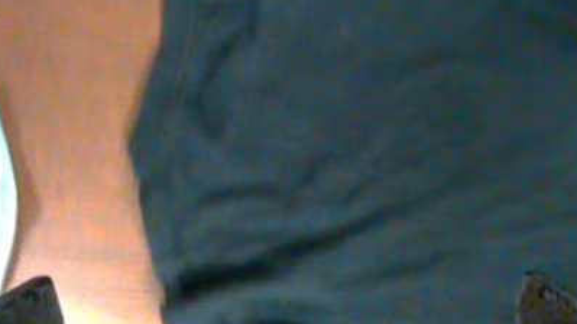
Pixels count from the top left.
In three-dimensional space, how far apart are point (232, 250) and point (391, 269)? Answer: The vector from point (232, 250) to point (391, 269) has a length of 4.4 in.
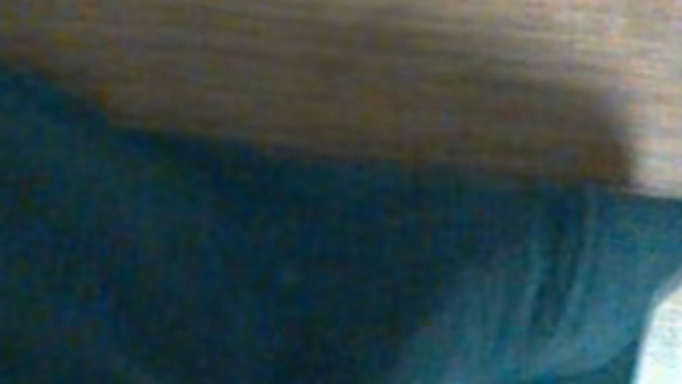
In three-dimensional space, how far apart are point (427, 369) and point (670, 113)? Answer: The vector from point (427, 369) to point (670, 113) has a length of 2.6 in.
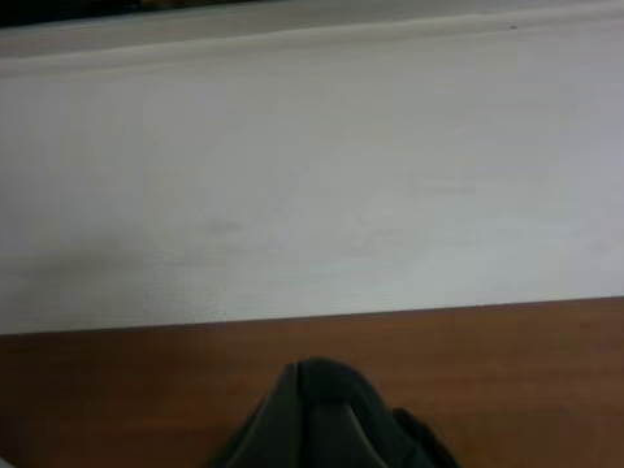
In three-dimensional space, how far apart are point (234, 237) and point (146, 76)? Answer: The vector from point (234, 237) to point (146, 76) has a length of 7.8 in.
